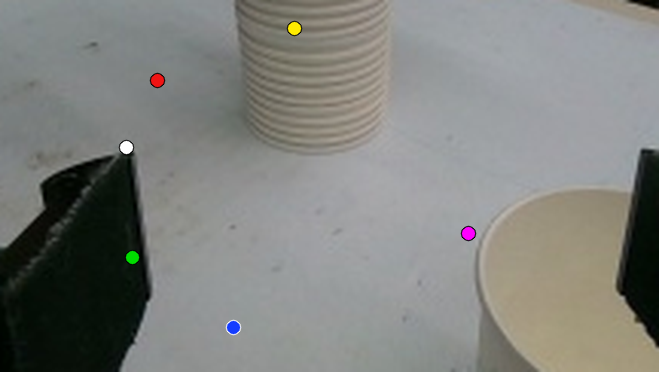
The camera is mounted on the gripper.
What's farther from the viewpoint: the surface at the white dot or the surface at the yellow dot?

surface at the white dot

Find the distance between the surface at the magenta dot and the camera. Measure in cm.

27.7

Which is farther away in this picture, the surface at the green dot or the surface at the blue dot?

surface at the blue dot

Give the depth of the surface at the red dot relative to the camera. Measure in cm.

37.6

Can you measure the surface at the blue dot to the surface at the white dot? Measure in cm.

12.9

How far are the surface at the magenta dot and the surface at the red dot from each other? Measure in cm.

19.9

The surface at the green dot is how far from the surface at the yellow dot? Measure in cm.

19.5

